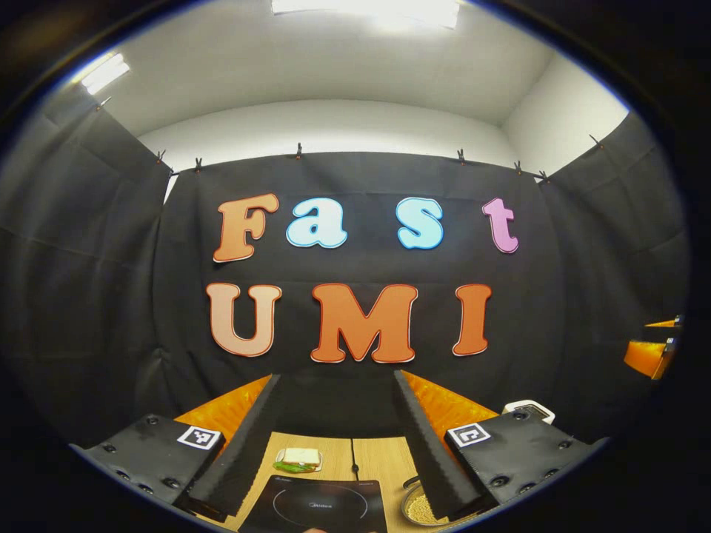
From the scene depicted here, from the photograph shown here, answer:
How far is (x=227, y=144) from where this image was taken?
61.46 inches

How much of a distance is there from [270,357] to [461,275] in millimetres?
742

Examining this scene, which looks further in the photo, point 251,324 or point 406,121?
point 406,121

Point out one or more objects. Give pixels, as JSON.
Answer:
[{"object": "small plate", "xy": [318, 468]}, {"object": "cooktop", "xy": [317, 507]}]

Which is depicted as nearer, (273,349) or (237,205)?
(273,349)

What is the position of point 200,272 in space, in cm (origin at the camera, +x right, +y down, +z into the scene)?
(-62.1, 2.5, 79.3)

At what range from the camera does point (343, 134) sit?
5.351ft

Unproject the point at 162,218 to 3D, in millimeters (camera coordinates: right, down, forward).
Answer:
(-900, -264, 805)

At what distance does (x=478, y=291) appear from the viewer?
76.1 centimetres

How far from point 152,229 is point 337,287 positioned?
893 mm

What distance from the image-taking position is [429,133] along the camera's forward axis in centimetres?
167.1

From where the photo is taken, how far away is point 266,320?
738mm

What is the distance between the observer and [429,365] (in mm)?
709

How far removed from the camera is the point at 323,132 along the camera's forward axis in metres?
1.64

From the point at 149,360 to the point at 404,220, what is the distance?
1.18 m

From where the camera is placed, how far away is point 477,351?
0.71 m

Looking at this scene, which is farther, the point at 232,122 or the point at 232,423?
the point at 232,122

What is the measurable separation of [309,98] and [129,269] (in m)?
2.36
